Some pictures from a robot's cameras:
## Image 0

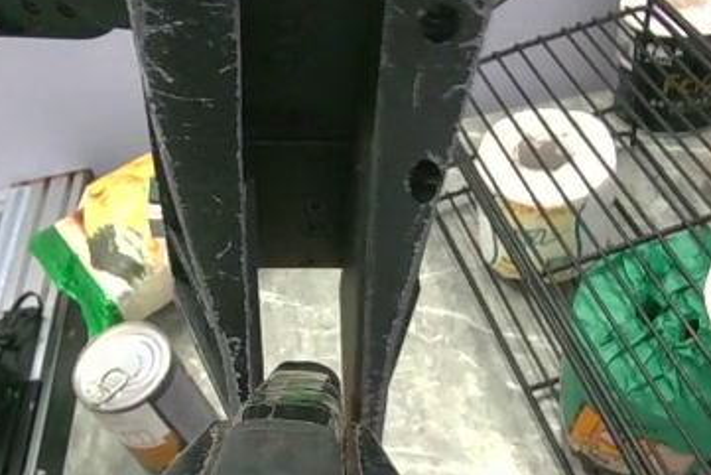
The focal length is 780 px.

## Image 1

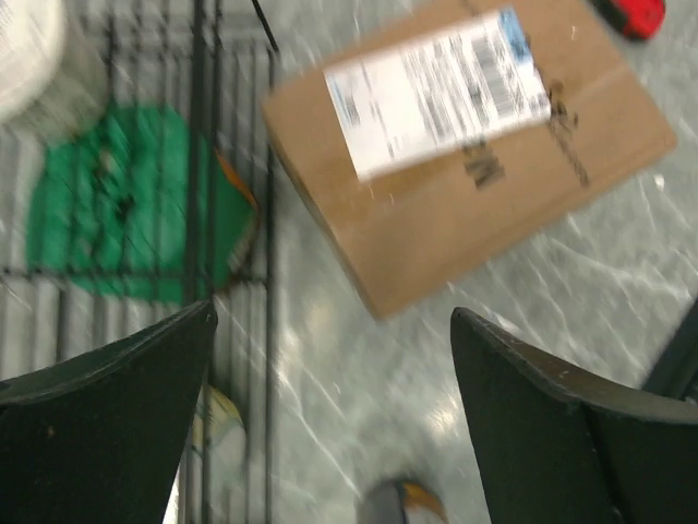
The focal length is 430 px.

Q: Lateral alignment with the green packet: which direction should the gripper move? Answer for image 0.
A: Right.
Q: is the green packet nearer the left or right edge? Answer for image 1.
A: Left.
